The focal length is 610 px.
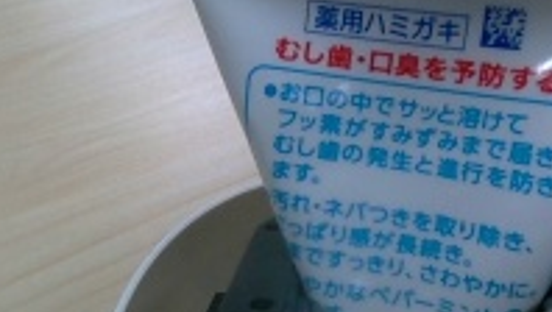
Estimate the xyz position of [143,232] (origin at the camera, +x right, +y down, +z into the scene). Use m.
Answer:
(-0.050, 0.030, 0.239)

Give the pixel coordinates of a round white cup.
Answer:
[182, 263]

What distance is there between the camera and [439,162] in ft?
0.242

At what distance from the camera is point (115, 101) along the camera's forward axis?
29.5cm

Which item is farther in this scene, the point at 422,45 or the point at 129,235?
the point at 129,235

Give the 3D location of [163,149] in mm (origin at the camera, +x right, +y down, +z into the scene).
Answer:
(-48, -2, 271)

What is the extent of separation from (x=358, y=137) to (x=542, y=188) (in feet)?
0.078

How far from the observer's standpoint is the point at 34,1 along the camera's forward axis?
356mm

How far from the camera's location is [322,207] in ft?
0.259

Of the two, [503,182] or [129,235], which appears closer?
[503,182]

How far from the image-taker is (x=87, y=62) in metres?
0.316

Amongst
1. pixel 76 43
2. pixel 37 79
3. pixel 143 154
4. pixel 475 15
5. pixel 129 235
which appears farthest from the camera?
pixel 76 43

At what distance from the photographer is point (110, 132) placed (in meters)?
0.279

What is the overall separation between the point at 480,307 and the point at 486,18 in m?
0.036

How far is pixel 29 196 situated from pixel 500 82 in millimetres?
223

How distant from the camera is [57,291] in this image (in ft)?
0.726

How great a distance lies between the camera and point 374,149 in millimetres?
76
